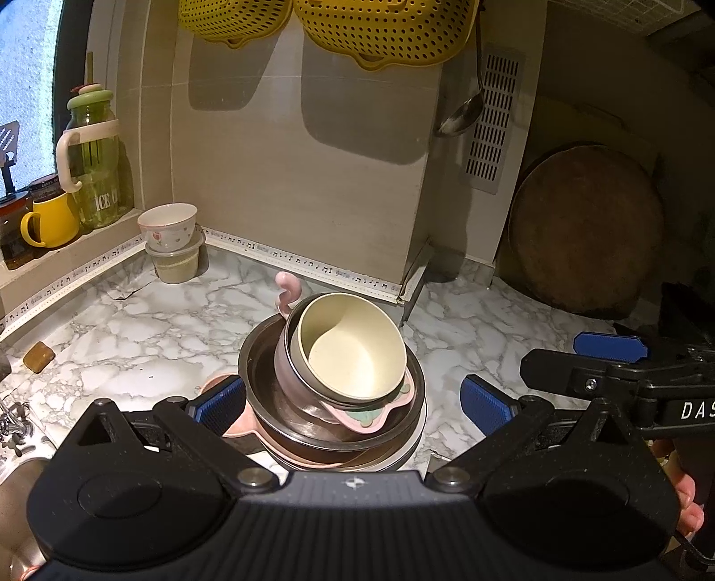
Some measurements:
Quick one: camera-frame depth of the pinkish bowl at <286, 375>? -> ~11.6 in
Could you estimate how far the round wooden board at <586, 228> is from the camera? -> ~21.8 in
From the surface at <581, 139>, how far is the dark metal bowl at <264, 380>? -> ~29.7 in
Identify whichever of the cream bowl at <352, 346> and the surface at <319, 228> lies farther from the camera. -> the surface at <319, 228>
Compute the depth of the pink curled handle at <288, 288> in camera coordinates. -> ~13.4 in
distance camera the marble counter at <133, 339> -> ~16.9 in
